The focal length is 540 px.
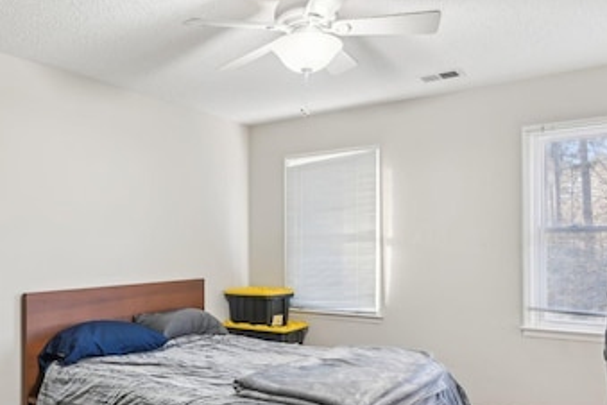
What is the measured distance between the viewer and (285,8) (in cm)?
246

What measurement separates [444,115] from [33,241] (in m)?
3.10

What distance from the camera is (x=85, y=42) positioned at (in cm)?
306

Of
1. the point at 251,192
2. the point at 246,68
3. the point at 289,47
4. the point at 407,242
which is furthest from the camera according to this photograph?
the point at 251,192

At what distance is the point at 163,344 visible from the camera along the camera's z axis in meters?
3.61

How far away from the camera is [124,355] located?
3.31 meters

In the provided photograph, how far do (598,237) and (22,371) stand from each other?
12.4ft

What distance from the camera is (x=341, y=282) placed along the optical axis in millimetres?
4716

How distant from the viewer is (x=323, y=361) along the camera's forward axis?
301cm

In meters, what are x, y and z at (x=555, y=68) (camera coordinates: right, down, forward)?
(1.63, -0.86, 3.85)

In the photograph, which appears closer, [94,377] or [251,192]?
[94,377]

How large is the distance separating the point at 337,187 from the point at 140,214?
1714mm

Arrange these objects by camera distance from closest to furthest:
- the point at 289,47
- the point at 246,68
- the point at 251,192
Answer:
the point at 289,47
the point at 246,68
the point at 251,192

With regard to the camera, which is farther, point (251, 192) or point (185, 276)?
point (251, 192)

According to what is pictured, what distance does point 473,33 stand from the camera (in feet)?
10.5

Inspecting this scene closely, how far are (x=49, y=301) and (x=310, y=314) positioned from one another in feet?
7.58

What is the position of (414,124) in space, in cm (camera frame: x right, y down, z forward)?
(85, -60, 446)

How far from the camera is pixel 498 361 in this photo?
4.02 metres

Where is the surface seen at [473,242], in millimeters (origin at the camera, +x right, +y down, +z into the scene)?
(1234, 311, 4171)

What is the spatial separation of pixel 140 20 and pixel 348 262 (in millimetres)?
2673

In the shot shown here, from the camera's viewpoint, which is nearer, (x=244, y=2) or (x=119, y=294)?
(x=244, y=2)

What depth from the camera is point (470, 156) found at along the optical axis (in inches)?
166

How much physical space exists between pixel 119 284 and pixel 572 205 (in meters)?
3.18
